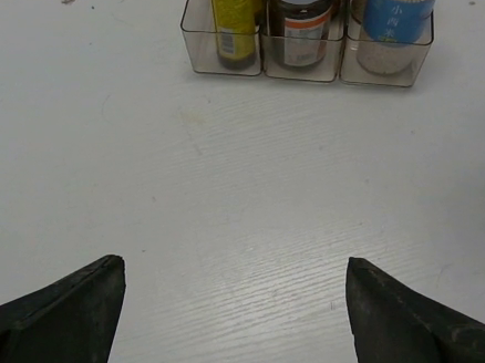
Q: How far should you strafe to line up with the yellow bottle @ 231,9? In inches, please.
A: 0.5 inches left
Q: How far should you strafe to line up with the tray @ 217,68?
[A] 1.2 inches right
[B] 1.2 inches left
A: B
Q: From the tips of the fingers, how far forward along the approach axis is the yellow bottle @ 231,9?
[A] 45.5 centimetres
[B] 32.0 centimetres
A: B
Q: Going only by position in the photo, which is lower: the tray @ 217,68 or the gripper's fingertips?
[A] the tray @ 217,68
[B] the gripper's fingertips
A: B
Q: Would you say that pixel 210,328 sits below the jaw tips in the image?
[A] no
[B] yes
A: B
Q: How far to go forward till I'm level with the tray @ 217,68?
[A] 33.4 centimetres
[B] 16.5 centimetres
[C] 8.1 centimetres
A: A
